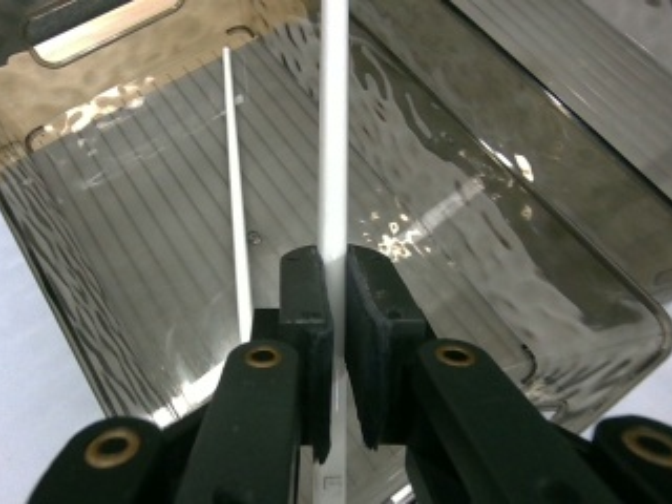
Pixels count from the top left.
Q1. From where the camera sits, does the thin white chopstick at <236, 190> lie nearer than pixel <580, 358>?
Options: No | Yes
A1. No

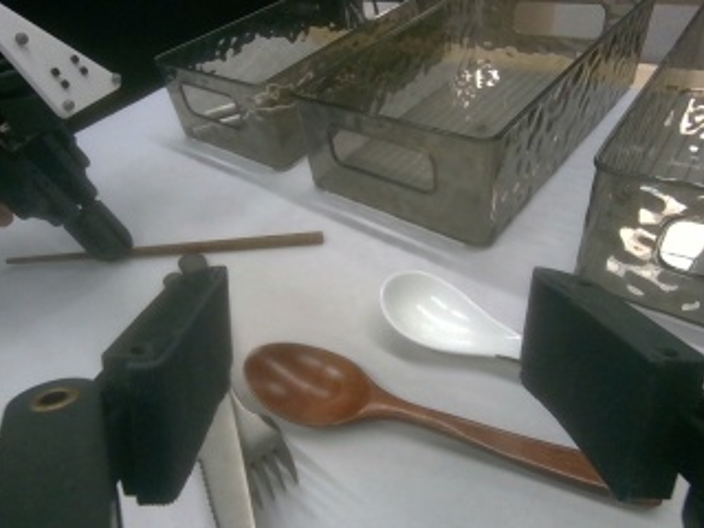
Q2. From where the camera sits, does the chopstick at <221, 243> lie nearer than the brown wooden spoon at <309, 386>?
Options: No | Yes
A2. No

